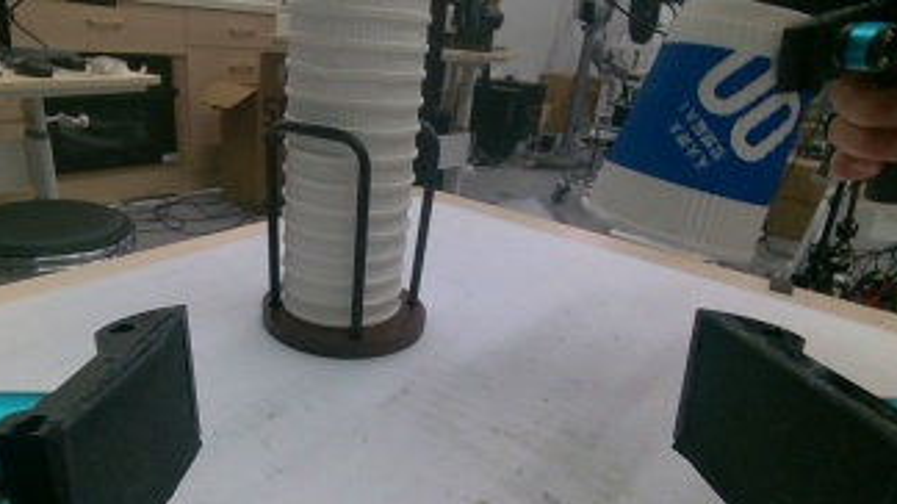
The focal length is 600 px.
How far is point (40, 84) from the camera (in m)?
1.286
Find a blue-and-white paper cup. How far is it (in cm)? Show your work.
Location: (690, 175)
Endpoints: (637, 94), (787, 151)
Size in the image = √((787 - 637)² + (151 - 94)²) = 160 px
Real size ≈ 6.3 cm
Depth = focal length × real size / size in the image = 600 × 6.3 / 160 = 23.6 cm
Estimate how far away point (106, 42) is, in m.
2.348
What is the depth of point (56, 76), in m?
1.384
